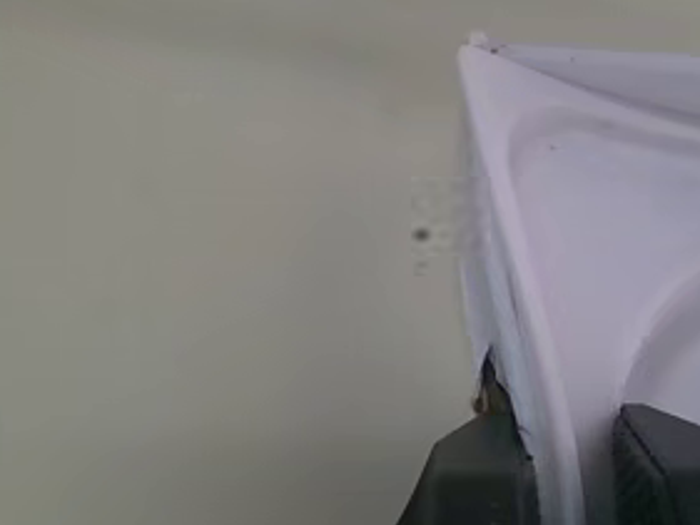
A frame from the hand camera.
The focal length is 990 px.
What's the depth of the spot at pixel (584, 466) in this frame? Measure in centimeters. Round it. Spell it out.
eight centimetres
Tell me the distance between the spot at pixel (491, 157) and the spot at pixel (656, 210). Measure in centimeters. Round it. Spell it out.
two centimetres
Is the separation between the spot at pixel (591, 83) and the camera under 5.5 centimetres? True or false?
false
Please tell me the depth of the spot at pixel (698, 237) as seen from the camera. Measure in centimeters. Round it. Spell it out.
eleven centimetres
Has the spot at pixel (656, 210) got more than 20 centimetres of space between it and the camera? True or false?
false
how far apart the spot at pixel (584, 466) and the spot at pixel (594, 339)
Measure in centimeters. Round it. Spell it out.
two centimetres
